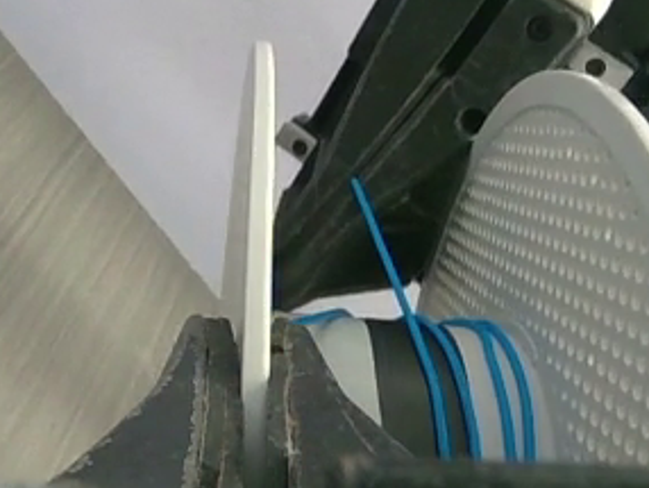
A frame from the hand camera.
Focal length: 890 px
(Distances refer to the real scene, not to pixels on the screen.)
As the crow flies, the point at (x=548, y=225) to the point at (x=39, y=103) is 0.569 metres.
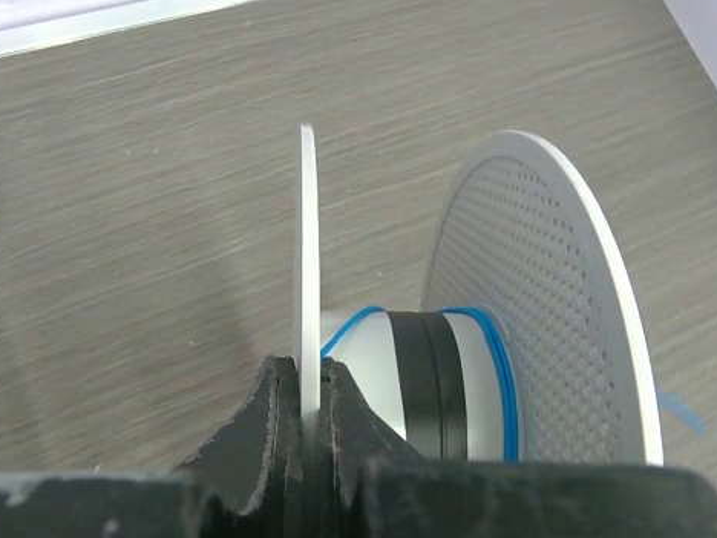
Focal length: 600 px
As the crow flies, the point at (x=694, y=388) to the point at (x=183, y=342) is 0.427 metres.
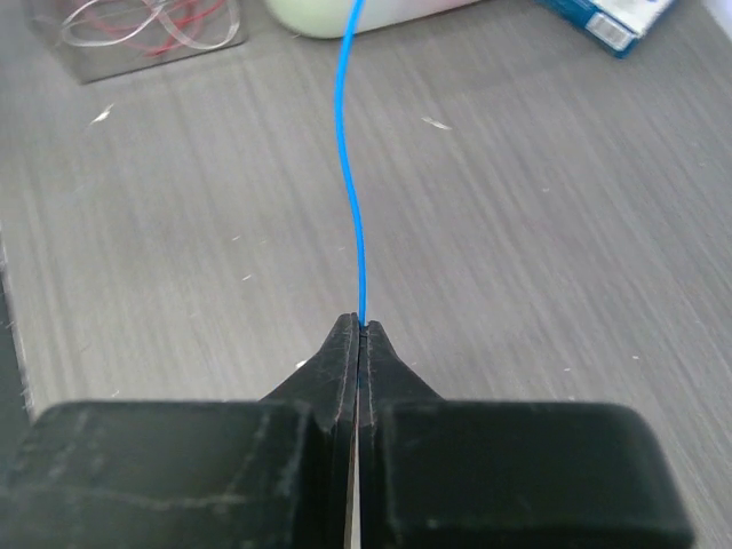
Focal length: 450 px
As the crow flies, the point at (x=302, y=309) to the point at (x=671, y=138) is 0.372 metres.
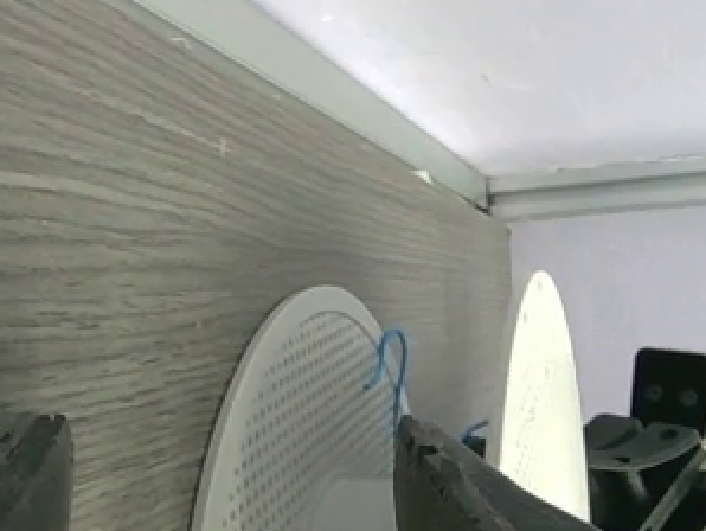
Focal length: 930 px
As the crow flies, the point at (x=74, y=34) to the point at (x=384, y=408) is 0.200 metres.
